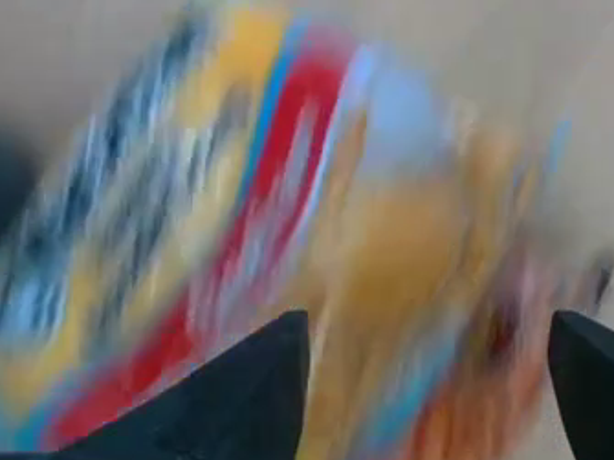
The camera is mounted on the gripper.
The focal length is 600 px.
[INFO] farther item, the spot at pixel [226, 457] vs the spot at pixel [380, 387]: The spot at pixel [380, 387].
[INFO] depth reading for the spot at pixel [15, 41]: 19.6 cm.
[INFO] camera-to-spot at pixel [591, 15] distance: 18.1 cm.
